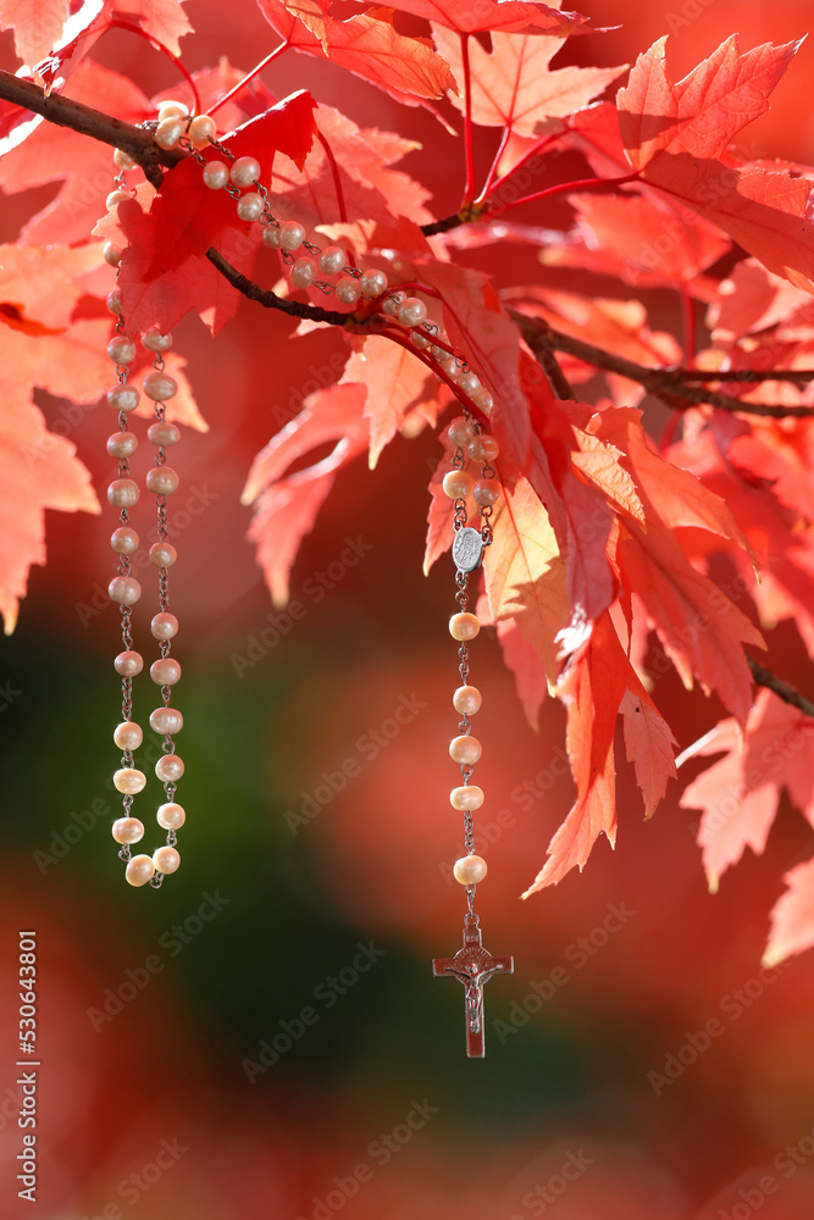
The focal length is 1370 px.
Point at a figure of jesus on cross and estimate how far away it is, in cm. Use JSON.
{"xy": [472, 981], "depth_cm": 40.3}
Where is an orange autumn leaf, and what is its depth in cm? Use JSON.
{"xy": [522, 81], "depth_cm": 41.9}
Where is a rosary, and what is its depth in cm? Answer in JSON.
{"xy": [164, 556], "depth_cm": 39.6}
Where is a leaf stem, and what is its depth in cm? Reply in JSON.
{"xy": [468, 126], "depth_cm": 40.5}
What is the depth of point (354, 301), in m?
0.37
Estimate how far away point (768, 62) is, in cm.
36.9
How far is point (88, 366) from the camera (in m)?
0.46
